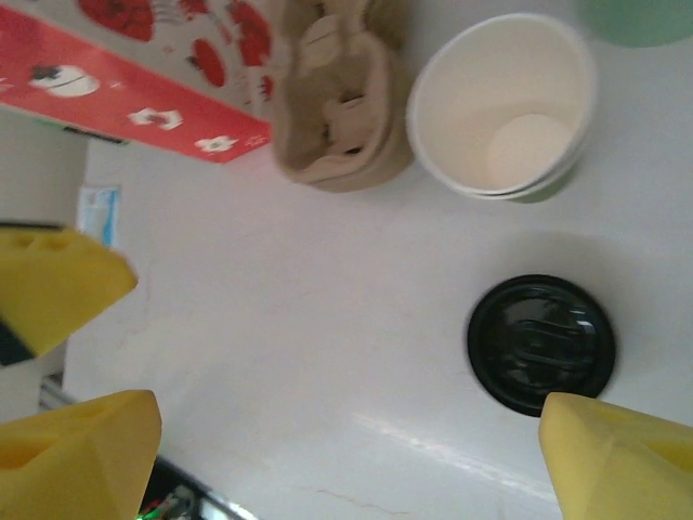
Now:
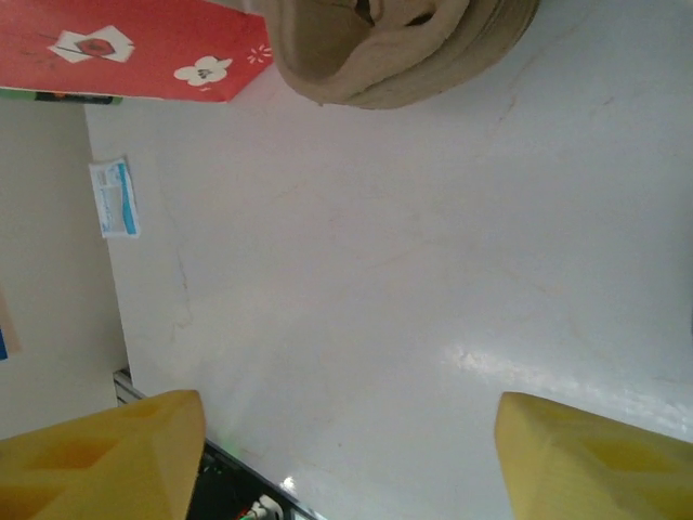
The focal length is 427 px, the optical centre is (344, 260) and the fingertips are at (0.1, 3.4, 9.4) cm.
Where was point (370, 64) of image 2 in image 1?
[326, 168]
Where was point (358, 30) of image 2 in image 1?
[322, 147]
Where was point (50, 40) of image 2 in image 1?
[135, 110]
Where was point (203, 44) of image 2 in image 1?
[222, 129]
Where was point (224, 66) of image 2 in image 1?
[229, 143]
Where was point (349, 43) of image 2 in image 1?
[316, 153]
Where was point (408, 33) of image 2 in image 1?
[347, 157]
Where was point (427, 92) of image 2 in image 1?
[353, 188]
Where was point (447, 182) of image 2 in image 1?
[361, 242]
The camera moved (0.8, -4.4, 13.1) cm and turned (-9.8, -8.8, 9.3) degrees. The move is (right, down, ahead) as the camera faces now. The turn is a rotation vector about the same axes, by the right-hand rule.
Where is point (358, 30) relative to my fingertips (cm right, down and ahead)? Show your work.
Same point in image 1: (322, 147)
Lens distortion: small
Corrected for the turn = (322, 147) rotated by (9.8, 8.8, -9.3) degrees = (363, 64)
Disparity in y = 64 − 30 = 34 px
Pixels from centre = 64 − 260 = -196 px
Depth = (focal length × move down − pixels from centre × move ahead) ÷ disparity = (427 × (-4.4) − (-196) × 13.1) ÷ 34 = (-1878.8 − (-2567.6)) ÷ 34 = 688.8 ÷ 34 = 20.3 cm
Right of the camera = (x − centre x) × depth ÷ focal length = (358 − 344) × 20.3 ÷ 427 = 0.7 cm
Down from the camera = (y − centre y) × depth ÷ focal length = (30 − 260) × 20.3 ÷ 427 = -10.9 cm
From the fingertips = (right, down, depth) − fingertips = (0.7, -10.9, 20.3) − (0.1, 3.4, 9.4) = (0.6, -14.3, 10.9) cm
Between the fingers? no
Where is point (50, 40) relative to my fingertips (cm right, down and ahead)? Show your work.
Same point in image 1: (135, 110)
Lens distortion: small
Corrected for the turn = (135, 110) rotated by (9.8, 8.8, -9.3) degrees = (173, 67)
Disparity in x = 173 − 50 = 123 px
Pixels from centre = 173 − 344 = -171 px
Depth = (focal length × move right − pixels from centre × move ahead) ÷ disparity = (427 × 0.8 − (-171) × 13.1) ÷ 123 = (341.6 − (-2240.1)) ÷ 123 = 2581.7 ÷ 123 = 21.0 cm
Right of the camera ≈ -14.7 cm
Down from the camera ≈ -10.9 cm
From the fingertips = (right, down, depth) − fingertips = (-14.7, -10.9, 21.0) − (0.1, 3.4, 9.4) = (-14.8, -14.3, 11.6) cm
Between the fingers? no
